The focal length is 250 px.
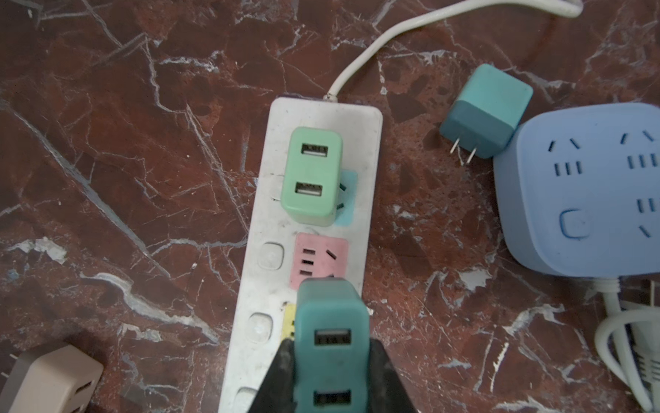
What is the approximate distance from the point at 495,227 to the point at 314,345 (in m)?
0.164

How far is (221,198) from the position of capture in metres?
0.200

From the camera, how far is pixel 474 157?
190mm

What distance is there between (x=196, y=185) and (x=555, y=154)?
10.00 inches

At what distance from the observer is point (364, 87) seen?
204mm

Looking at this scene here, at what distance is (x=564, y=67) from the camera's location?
7.64 inches

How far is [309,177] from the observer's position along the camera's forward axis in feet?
0.389

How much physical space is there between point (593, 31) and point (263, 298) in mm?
307

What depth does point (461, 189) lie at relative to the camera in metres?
0.188

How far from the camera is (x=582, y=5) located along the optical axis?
0.640ft

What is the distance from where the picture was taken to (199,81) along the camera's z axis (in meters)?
0.215

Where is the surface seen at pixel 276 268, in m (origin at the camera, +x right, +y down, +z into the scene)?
(-0.034, 0.037, 0.159)

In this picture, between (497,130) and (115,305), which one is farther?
(115,305)

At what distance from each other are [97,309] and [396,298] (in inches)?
9.21

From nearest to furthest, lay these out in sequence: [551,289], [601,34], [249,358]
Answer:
[249,358] < [551,289] < [601,34]

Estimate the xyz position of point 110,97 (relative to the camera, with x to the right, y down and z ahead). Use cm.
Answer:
(-19.5, -9.0, 22.0)

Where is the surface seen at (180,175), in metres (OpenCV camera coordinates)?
(-0.124, -0.023, 0.206)

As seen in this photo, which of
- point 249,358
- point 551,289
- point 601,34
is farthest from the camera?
point 601,34

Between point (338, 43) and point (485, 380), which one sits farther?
point (338, 43)

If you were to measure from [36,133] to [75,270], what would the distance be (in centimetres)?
12.5

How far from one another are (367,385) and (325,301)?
2.7 centimetres

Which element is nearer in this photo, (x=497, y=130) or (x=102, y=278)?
(x=497, y=130)

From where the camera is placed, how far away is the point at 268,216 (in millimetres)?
165
